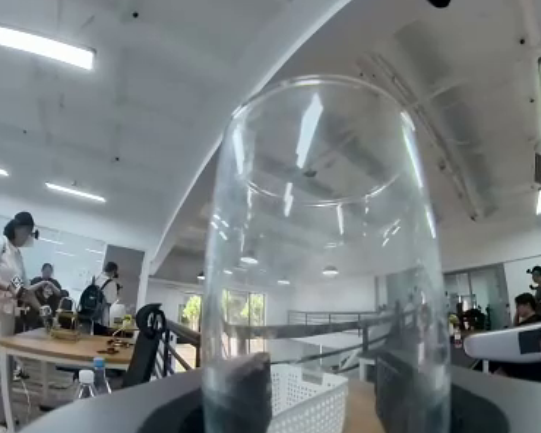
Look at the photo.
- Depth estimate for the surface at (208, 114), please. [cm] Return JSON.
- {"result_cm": 316.9}
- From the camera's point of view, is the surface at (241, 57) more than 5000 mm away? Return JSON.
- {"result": false}
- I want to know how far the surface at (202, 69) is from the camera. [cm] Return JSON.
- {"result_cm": 251.7}
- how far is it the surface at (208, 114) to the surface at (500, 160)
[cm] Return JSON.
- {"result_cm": 473.0}
